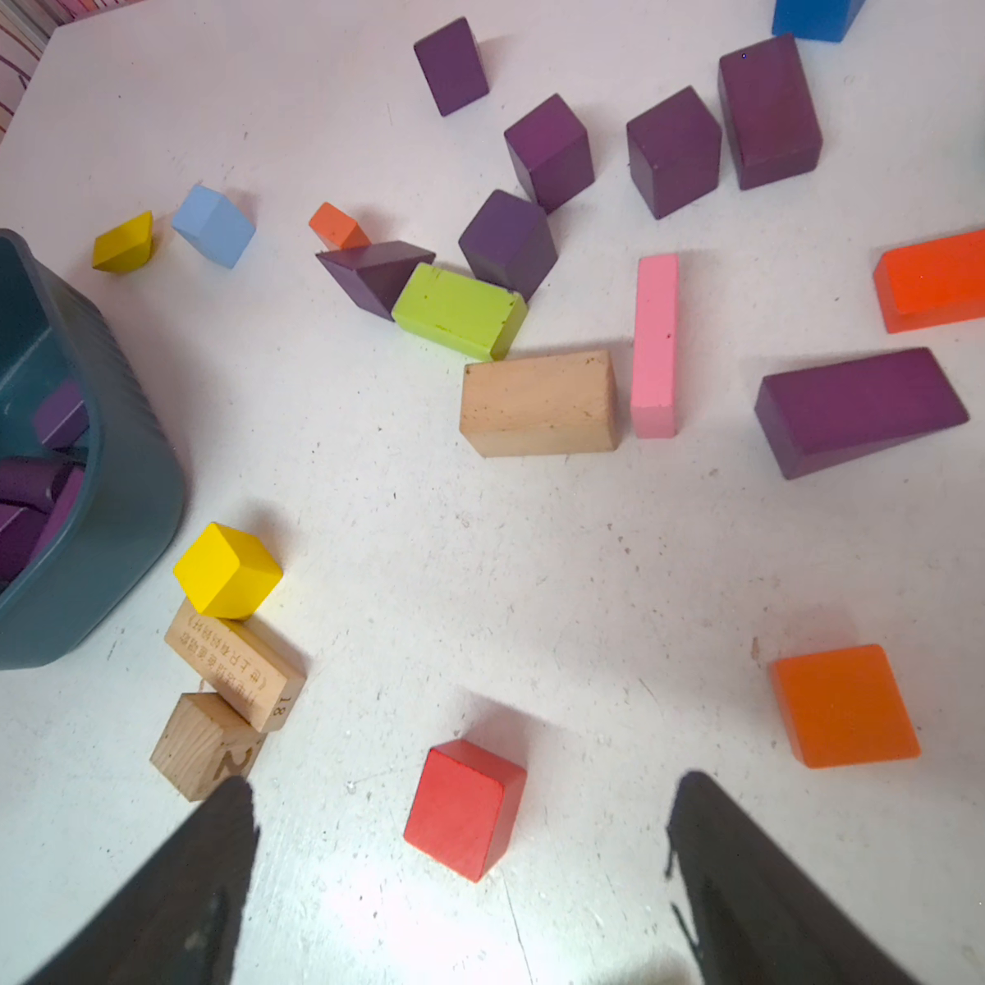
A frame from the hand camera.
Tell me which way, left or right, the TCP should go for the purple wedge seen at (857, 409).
right
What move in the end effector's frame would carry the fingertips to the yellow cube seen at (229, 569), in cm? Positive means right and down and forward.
-10.8, 5.5, 14.9
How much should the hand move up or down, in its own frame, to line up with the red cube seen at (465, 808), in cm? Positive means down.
8.7
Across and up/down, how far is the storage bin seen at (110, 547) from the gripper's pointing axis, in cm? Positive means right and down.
-17.6, 5.7
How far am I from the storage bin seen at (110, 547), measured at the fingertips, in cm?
25.0
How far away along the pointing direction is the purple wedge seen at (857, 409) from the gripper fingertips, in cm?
12.0
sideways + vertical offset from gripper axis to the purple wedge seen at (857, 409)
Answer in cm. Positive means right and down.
13.5, -2.7
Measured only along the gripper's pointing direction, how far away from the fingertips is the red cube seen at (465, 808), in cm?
6.1
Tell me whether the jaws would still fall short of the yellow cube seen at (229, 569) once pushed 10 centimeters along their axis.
Yes
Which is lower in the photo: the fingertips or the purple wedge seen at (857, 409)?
The fingertips
